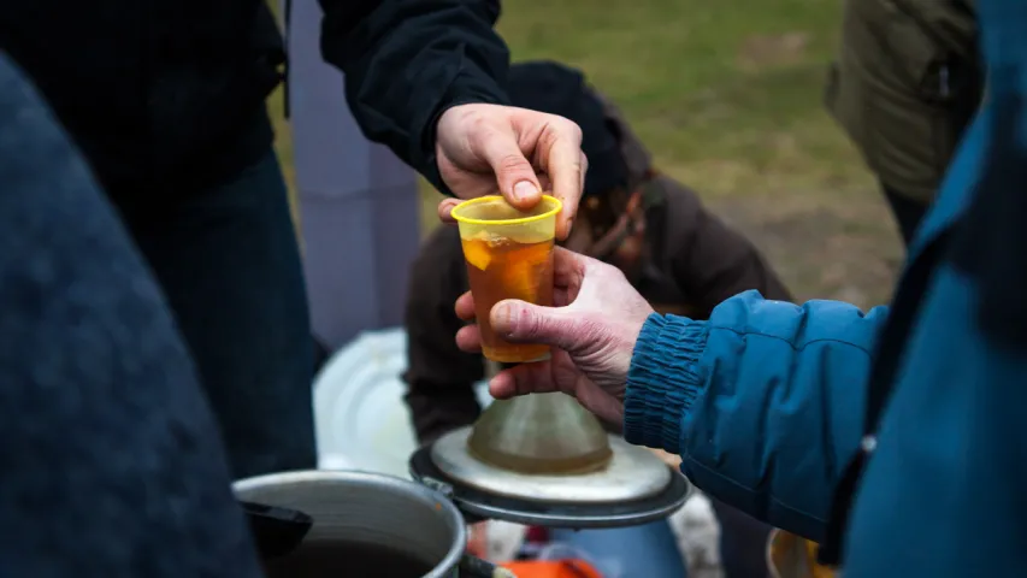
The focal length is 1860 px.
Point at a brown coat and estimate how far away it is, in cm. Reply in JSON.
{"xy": [663, 281], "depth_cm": 214.8}
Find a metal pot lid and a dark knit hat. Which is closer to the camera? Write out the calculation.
Metal pot lid: pixel (555, 495), depth ≈ 137.7 cm
Dark knit hat: pixel (576, 108), depth ≈ 201.9 cm
Compare the depths: 137.7 < 201.9
Closer: metal pot lid
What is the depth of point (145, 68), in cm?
148.9
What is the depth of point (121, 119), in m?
1.498
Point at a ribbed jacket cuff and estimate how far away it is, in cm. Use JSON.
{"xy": [662, 381], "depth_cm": 131.9}
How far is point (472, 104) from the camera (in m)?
1.471
